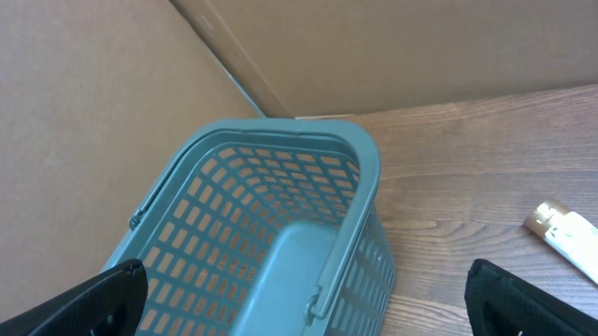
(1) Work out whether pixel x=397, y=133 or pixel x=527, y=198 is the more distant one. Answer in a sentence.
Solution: Of pixel x=397, y=133 and pixel x=527, y=198, the camera is farther from pixel x=397, y=133.
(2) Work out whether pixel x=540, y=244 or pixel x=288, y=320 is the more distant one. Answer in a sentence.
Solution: Of pixel x=540, y=244 and pixel x=288, y=320, the camera is farther from pixel x=288, y=320.
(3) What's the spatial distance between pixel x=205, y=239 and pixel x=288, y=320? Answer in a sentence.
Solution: distance from pixel x=205, y=239 to pixel x=288, y=320 is roughly 189 millimetres
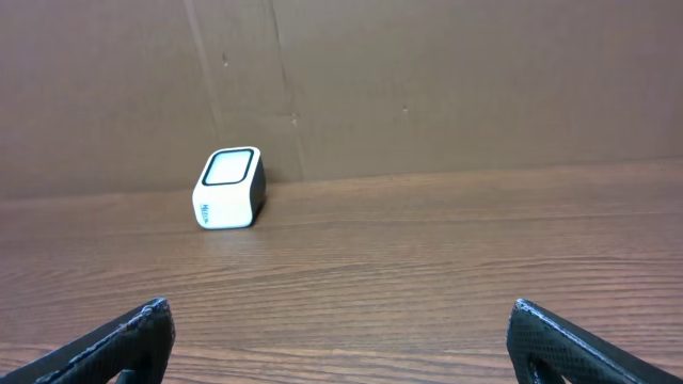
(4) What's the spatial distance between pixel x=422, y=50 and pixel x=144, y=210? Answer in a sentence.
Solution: distance from pixel x=422, y=50 to pixel x=144, y=210 is roughly 547 millimetres
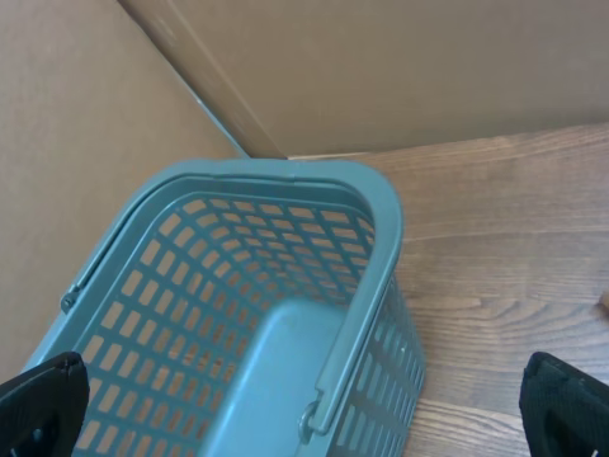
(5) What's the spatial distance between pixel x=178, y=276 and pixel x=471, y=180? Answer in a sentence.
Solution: distance from pixel x=178, y=276 to pixel x=471, y=180 is roughly 412 millimetres
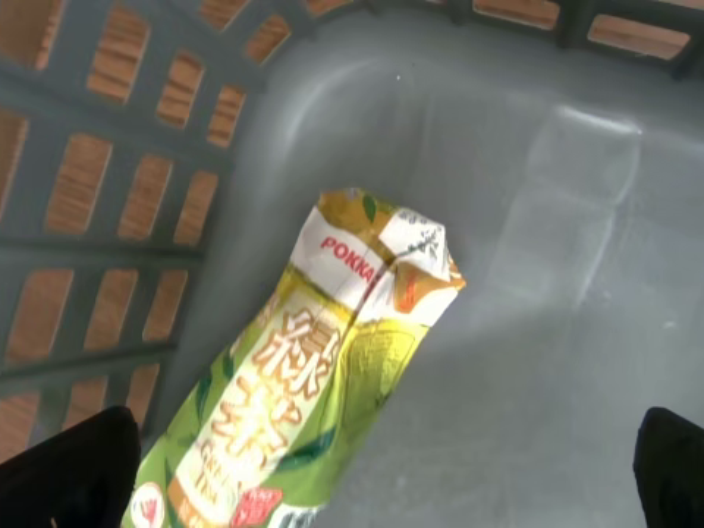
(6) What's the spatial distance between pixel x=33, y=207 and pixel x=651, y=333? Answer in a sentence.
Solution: distance from pixel x=33, y=207 to pixel x=651, y=333 is roughly 183 millimetres
